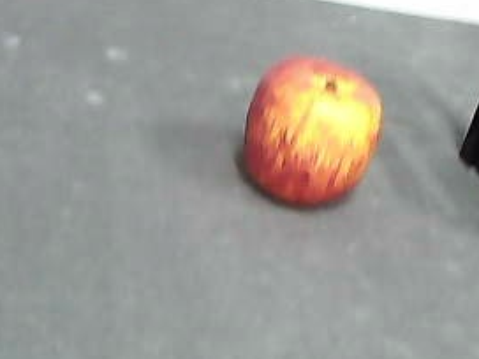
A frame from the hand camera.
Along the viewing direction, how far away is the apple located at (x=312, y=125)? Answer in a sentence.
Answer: The apple located at (x=312, y=125) is at a depth of 15.5 inches.
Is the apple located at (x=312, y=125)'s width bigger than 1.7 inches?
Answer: yes
